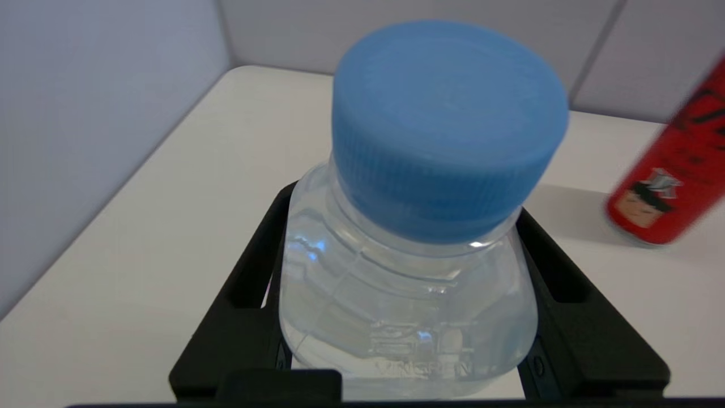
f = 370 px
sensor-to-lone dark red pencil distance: Not in view.
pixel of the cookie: Cookie not visible.
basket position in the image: Not in this picture.
